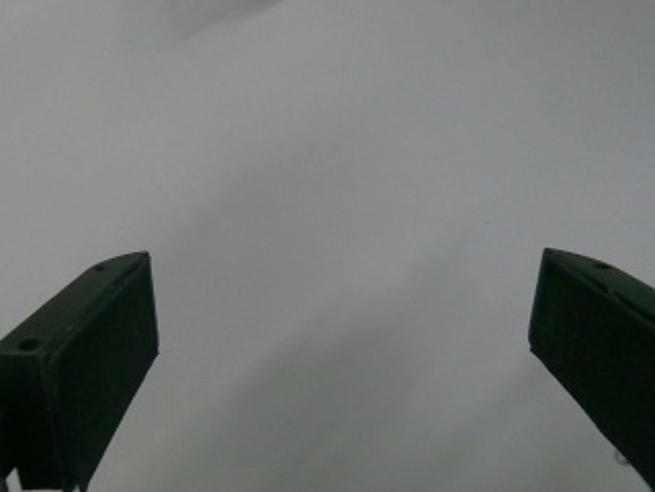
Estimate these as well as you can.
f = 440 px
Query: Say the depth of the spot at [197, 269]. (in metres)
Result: 0.16 m
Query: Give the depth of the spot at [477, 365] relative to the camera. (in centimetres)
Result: 13 cm
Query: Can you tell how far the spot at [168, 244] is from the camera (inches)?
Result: 6 in
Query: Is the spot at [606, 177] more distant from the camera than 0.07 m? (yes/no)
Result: yes
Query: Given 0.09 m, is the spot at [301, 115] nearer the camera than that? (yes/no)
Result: no
